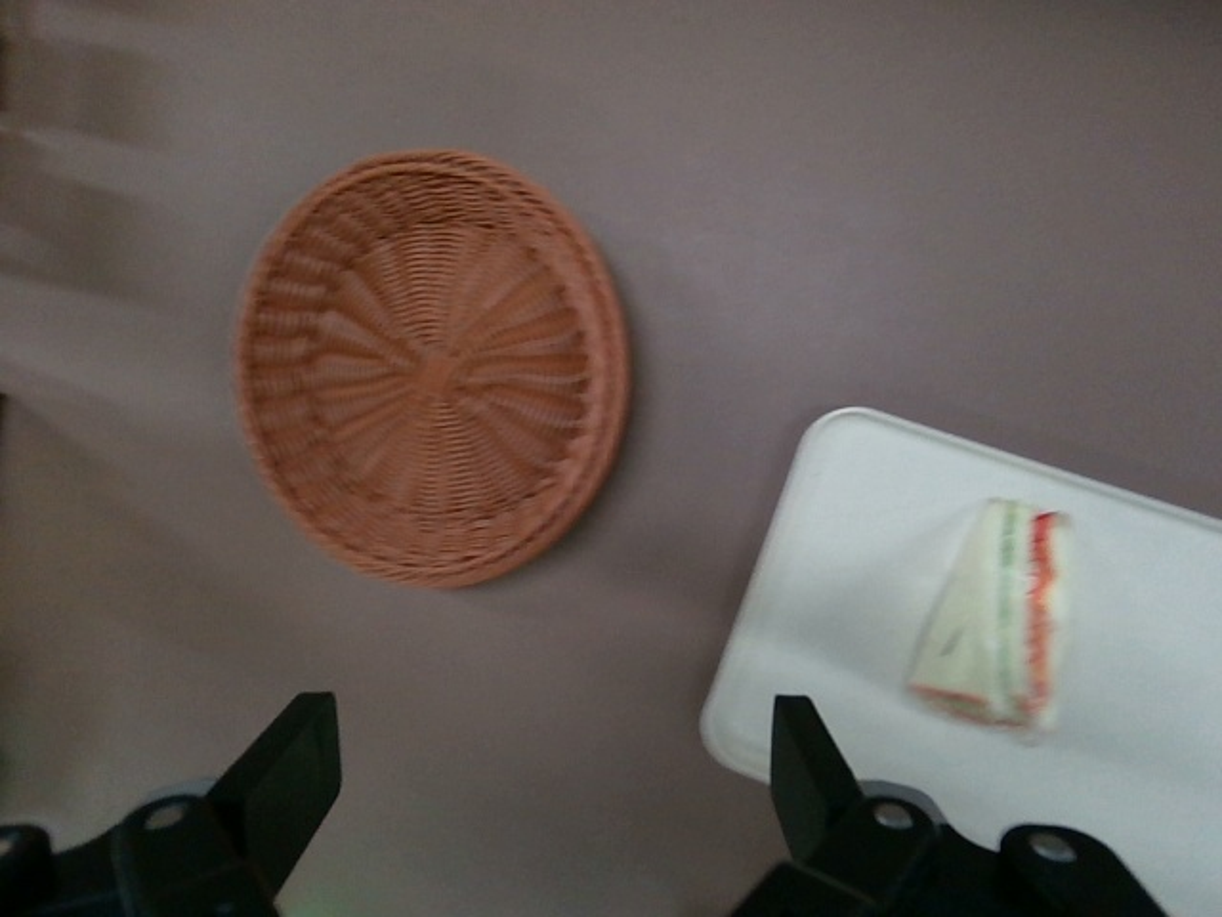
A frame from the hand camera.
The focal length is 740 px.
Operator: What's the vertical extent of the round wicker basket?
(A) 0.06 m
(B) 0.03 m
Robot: A
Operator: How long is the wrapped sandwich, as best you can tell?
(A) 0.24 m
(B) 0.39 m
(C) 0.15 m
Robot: C
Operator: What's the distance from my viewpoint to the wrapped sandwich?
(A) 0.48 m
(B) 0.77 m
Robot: A
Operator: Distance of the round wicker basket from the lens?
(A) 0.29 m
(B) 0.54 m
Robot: B
